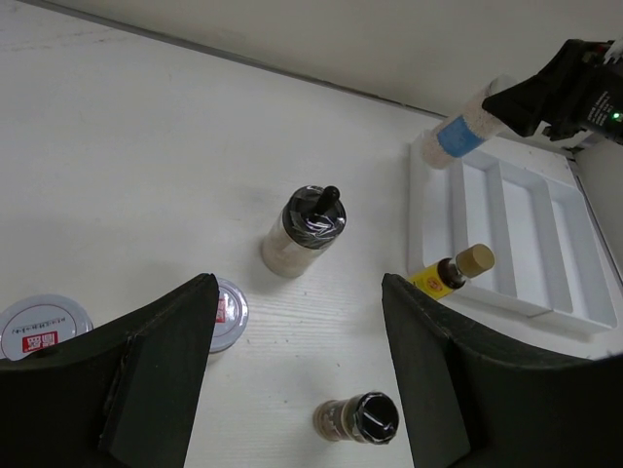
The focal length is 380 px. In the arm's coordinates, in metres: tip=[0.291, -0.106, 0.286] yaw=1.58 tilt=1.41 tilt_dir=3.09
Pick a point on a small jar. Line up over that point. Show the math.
Small jar: pixel (232, 316)
Going straight down, the gripper lands at: (209, 384)
Gap right in the image ≈ 0.001 m
Gap up in the image ≈ 0.041 m
Image right, in the arm's axes = (cos(yaw), sin(yaw)) = (cos(1.58), sin(1.58)) = (-0.009, 1.000)
Image up, in the arm's axes = (-sin(yaw), cos(yaw)) = (-1.000, -0.009)
Move = gap right × image right + gap up × image up = 0.001 × (-0.009, 1.000) + 0.041 × (-1.000, -0.009) = (-0.041, 0.001) m
Goal = tip + move = (0.291, -0.106) + (-0.041, 0.001) = (0.250, -0.105) m
Distance to move = √((-0.041)² + 0.001²) = 0.041 m
Already lined up (within 0.02 m)? 0.041 ≥ 0.02, so no
